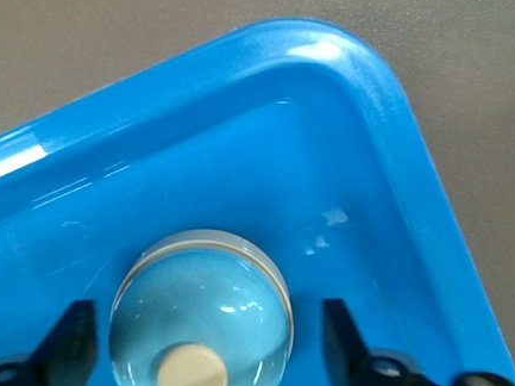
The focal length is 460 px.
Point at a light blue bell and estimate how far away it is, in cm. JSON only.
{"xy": [212, 275], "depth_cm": 14.1}
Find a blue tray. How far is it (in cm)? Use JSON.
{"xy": [390, 132], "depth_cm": 13.7}
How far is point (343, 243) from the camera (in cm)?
17.0
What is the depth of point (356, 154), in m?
0.151
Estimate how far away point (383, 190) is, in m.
0.144
